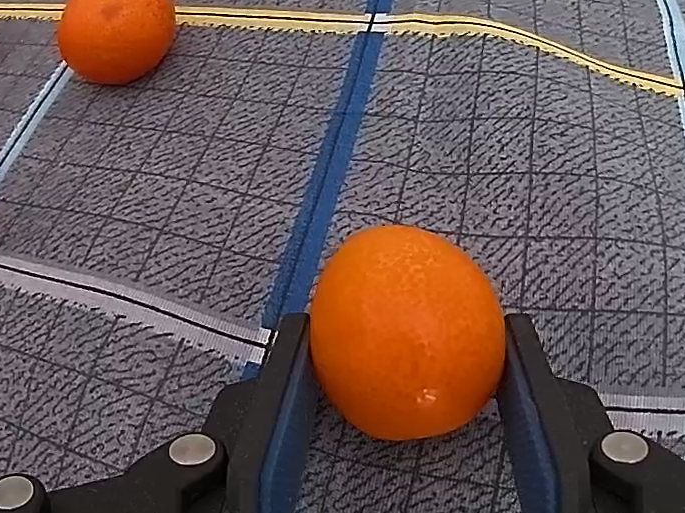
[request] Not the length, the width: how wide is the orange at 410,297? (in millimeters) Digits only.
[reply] 34
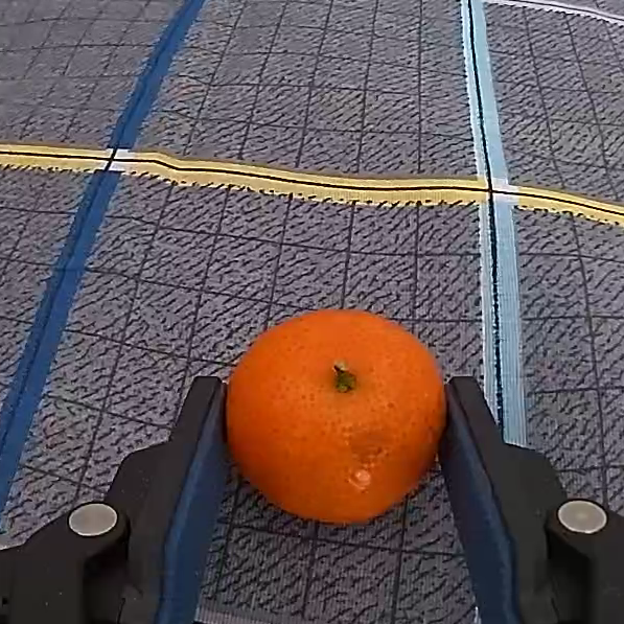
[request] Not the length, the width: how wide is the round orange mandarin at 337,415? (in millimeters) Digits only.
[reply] 36
